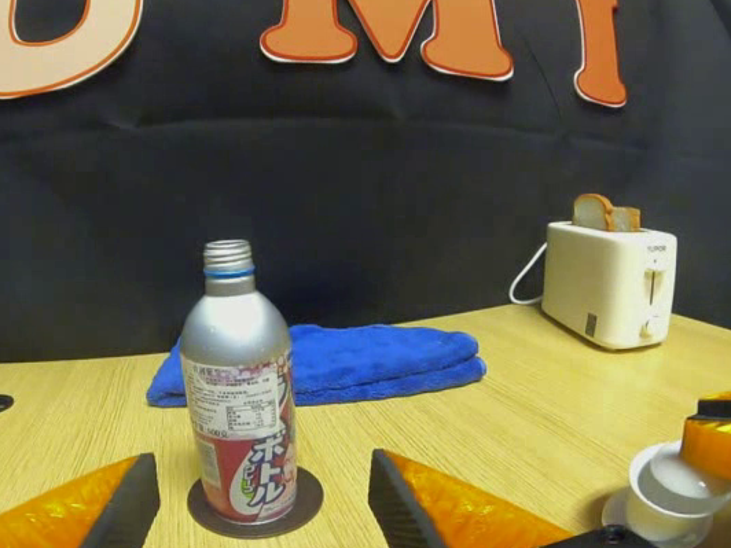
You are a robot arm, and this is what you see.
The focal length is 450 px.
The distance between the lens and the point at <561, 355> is 493 millimeters.
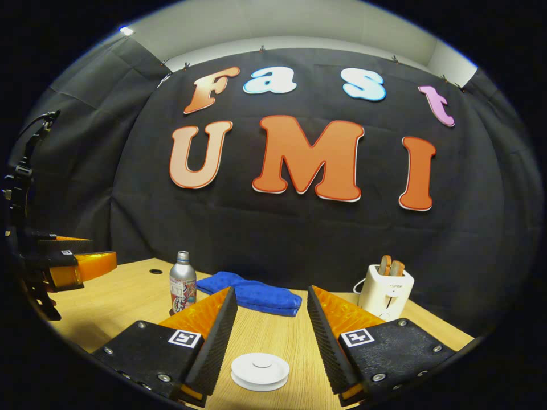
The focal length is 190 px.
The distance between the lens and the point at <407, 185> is 510 millimeters.
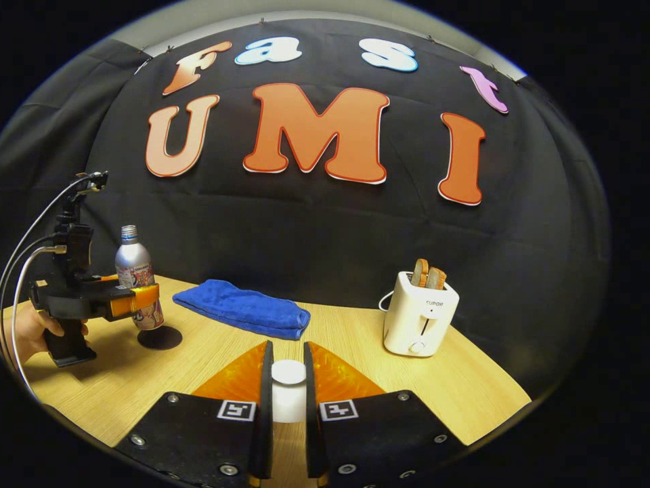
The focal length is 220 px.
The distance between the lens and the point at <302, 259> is 600 millimeters.
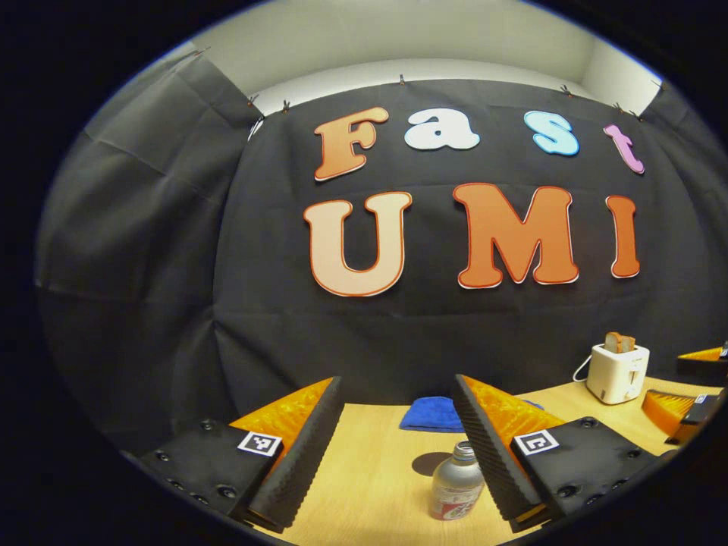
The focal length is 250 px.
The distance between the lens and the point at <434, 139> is 615 millimeters.
